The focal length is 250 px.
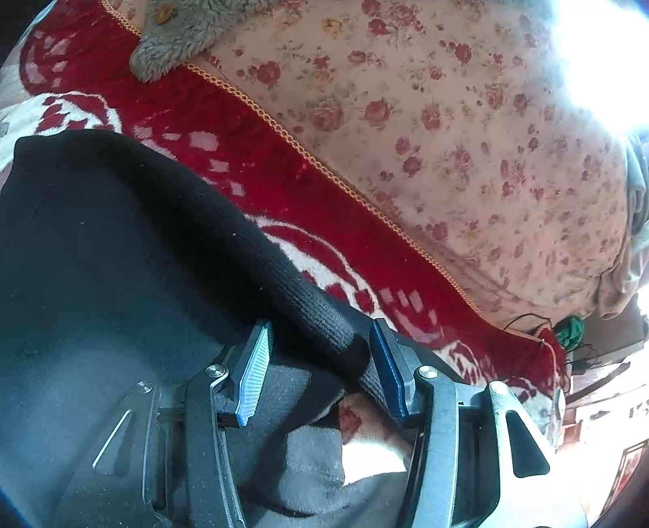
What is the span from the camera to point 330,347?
11.5 cm

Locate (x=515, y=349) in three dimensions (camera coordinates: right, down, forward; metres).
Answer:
(0.428, 0.185, 0.405)

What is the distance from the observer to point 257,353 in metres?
0.092

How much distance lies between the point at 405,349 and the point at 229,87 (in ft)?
0.858

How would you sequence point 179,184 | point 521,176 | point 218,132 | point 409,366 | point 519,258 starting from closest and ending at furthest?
point 409,366 → point 179,184 → point 218,132 → point 521,176 → point 519,258

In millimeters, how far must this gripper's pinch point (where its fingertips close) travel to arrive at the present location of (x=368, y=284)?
105

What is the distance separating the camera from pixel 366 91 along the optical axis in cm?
19.7

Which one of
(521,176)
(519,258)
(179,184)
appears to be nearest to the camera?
(179,184)

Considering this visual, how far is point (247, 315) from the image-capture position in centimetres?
12.1

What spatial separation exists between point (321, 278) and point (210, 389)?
0.131 meters

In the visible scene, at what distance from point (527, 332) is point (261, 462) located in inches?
24.66

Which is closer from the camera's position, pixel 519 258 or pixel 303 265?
pixel 303 265

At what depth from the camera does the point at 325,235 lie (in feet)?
0.711

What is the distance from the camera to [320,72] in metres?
0.185

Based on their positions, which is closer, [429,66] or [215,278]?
[215,278]

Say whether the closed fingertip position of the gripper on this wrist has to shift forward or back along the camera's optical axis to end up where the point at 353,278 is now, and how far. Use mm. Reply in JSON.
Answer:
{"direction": "forward", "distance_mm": 84}

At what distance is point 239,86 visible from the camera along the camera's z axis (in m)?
0.190

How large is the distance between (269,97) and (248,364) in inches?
9.15

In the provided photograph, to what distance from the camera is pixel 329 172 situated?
249 millimetres

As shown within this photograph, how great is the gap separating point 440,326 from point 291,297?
0.238 m

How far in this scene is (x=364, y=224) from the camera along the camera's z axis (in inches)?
10.17

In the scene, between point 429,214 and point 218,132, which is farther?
point 429,214

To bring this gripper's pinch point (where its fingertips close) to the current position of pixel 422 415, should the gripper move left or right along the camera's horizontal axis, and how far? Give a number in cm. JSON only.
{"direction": "right", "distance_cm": 3.2}

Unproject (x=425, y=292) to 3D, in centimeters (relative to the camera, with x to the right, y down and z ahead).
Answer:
(12.7, 3.3, 28.5)

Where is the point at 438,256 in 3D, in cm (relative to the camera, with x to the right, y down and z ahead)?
(15.7, -1.2, 30.8)

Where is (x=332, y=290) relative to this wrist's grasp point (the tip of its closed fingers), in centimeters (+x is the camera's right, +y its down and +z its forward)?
(0.8, -1.6, 6.1)

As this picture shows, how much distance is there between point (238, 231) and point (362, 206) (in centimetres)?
18.6
